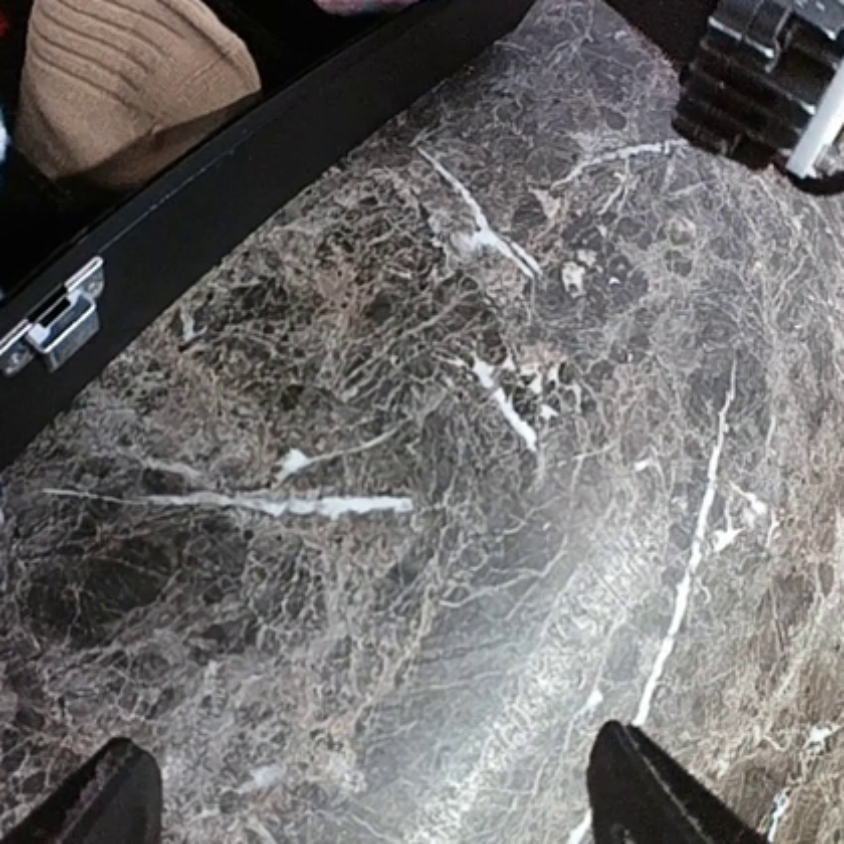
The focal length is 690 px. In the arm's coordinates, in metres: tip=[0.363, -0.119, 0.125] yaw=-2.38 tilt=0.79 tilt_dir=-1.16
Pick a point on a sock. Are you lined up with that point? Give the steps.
Sock: pixel (133, 73)
Going straight down, the gripper lands at: (253, 699)
Error right in the picture ≈ -0.051 m
Error up in the picture ≈ 0.161 m
Picture right, in the arm's axes = (cos(yaw), sin(yaw)) = (cos(-2.38), sin(-2.38)) = (-0.724, -0.690)
Picture up, in the arm's axes = (-sin(yaw), cos(yaw)) = (0.690, -0.724)
Move = error right · picture right + error up · picture up = -0.051 · (-0.724, -0.690) + 0.161 · (0.690, -0.724) = (0.148, -0.081) m
Goal = tip + move = (0.363, -0.119) + (0.148, -0.081) = (0.511, -0.200) m
Distance to move = √(0.148² + (-0.081)²) = 0.169 m
Lined up (within 0.02 m)? 0.169 ≥ 0.02, so no
